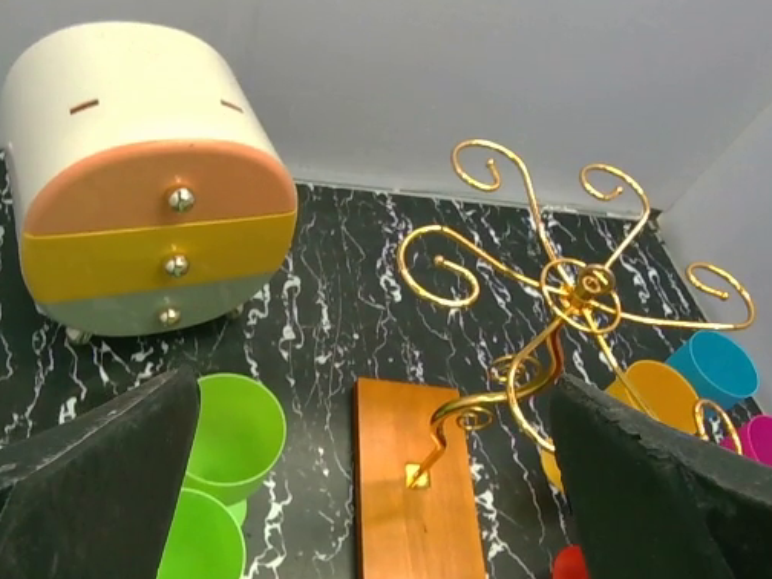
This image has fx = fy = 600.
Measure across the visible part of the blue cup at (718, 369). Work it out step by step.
True size ≈ 8.0 cm
Edges: (689, 339), (745, 397)
Apparent size = √((745 - 689)² + (397 - 339)²) = 81 px
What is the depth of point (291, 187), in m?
0.523
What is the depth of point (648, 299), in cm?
92.5
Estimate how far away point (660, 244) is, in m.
1.033
